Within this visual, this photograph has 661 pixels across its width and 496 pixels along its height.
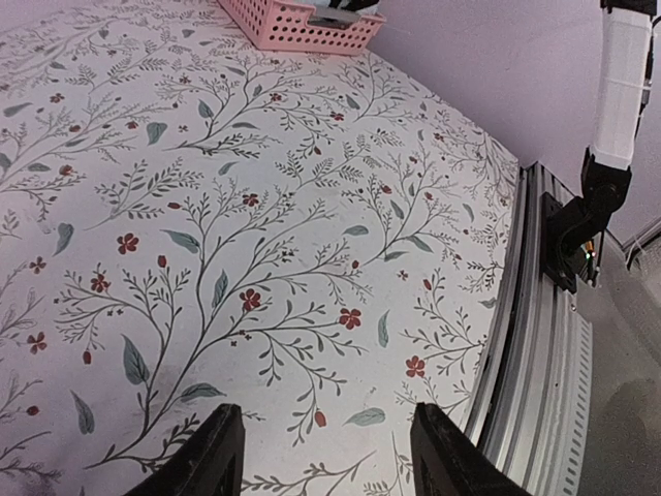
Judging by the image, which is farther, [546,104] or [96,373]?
[546,104]

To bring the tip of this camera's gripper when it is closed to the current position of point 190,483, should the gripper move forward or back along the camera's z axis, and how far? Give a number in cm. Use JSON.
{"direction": "back", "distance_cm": 3.7}

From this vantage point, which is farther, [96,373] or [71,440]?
[96,373]

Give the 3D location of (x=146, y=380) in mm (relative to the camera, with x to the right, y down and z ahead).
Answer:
(-106, 80, 177)

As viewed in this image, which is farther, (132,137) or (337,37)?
(337,37)

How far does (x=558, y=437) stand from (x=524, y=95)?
555 mm

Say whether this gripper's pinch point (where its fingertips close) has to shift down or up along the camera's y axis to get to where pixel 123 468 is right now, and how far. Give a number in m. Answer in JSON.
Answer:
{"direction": "down", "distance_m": 0.071}

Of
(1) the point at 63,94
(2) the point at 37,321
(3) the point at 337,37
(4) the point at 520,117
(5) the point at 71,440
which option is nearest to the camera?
(5) the point at 71,440

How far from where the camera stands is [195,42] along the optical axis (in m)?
0.391

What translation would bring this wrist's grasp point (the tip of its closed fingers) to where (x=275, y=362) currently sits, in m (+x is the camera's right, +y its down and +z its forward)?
(-0.033, 0.024, 0.120)

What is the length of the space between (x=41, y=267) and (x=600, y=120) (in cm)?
56.3

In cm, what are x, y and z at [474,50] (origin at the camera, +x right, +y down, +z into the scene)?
(26.4, -34.6, 52.9)

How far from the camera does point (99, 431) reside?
0.149 meters

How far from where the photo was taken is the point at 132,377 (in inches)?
6.85

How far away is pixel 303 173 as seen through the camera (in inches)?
12.60

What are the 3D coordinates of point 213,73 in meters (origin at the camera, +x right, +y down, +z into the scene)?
(-0.132, -0.197, 0.363)

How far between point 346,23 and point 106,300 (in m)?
0.484

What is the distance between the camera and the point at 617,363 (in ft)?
1.157

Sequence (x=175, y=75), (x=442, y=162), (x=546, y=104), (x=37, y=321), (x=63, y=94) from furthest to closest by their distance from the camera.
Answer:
(x=546, y=104) > (x=442, y=162) > (x=175, y=75) > (x=63, y=94) > (x=37, y=321)

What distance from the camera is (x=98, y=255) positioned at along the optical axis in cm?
20.5

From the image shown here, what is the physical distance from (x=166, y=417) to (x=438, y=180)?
1.199ft

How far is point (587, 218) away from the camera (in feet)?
1.238

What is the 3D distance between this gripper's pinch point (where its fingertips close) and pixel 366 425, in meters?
0.137

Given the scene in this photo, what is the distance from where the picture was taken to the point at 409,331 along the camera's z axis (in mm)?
266

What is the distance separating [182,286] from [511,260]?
34.6 centimetres

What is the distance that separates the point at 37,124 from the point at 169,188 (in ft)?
0.522

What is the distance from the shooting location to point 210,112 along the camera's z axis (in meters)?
0.323
